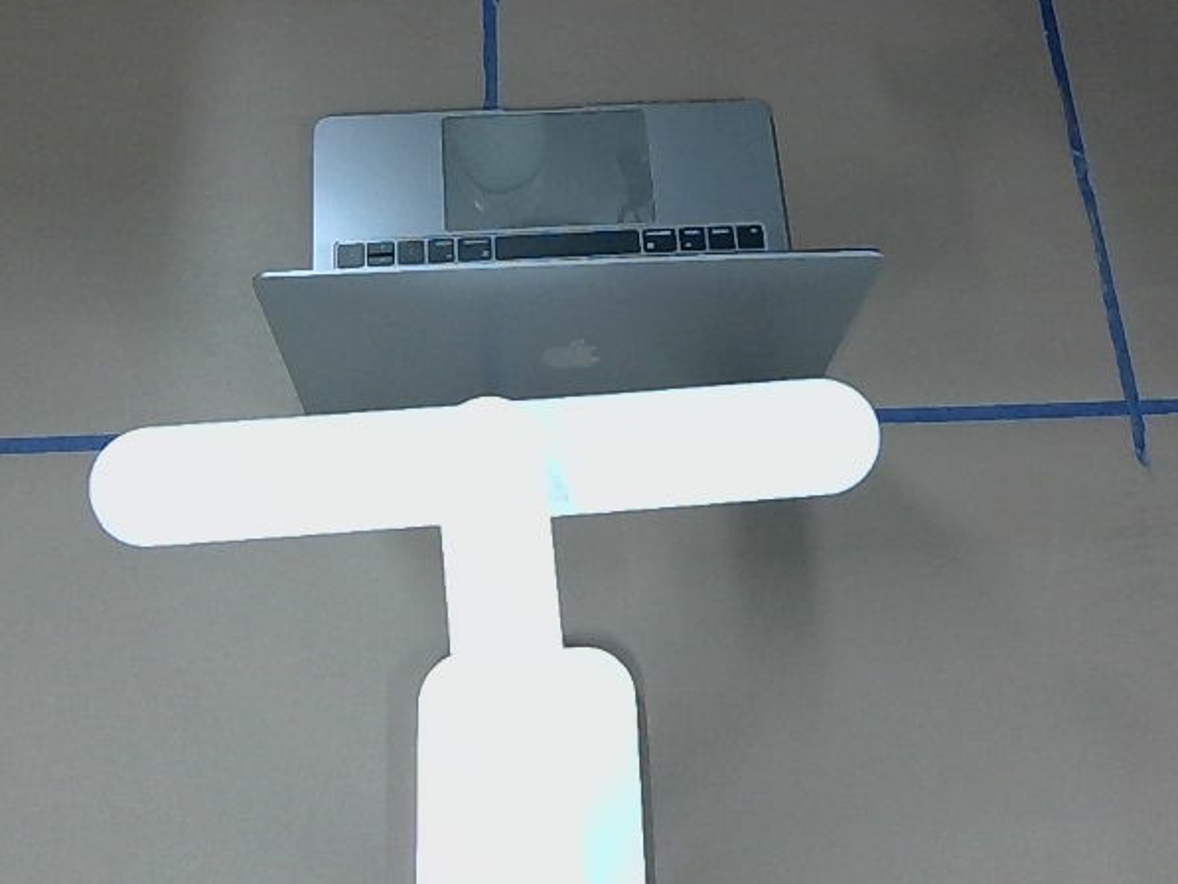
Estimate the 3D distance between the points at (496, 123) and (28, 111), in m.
0.31
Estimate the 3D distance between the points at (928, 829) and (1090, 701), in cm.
12.2
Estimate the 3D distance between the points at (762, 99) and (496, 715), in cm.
58.5
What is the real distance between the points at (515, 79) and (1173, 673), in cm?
55.3
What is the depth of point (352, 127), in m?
0.91
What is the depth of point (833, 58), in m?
0.96
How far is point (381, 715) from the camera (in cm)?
76.3
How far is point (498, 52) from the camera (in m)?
0.95
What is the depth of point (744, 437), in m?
0.48
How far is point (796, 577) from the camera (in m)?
0.81
